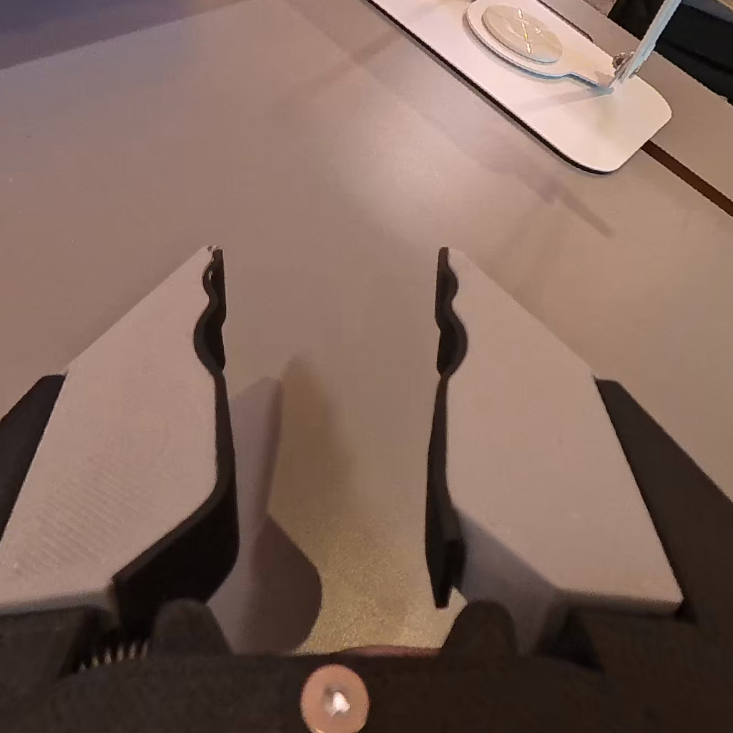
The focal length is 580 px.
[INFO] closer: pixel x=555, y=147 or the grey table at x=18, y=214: the grey table at x=18, y=214
